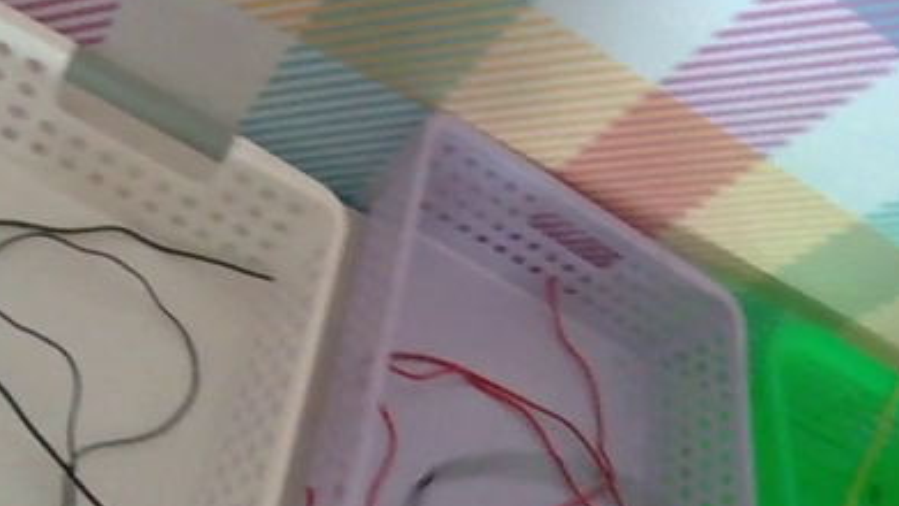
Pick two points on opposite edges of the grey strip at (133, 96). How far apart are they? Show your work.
Real size ≈ 7.7 cm
Edge pixels: (69, 62), (228, 146)
Size in the image = √((228 - 69)² + (146 - 62)²) = 180 px
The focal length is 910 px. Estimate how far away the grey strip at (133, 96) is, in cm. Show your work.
Depth = focal length · real size / size in the image = 910 · 7.7 / 180 = 38.9 cm
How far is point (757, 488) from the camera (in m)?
0.53
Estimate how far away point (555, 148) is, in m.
0.53
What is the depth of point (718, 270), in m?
0.61
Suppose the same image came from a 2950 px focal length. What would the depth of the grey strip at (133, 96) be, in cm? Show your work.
Depth = focal length · real size / size in the image = 2950 · 7.7 / 180 = 126.2 cm
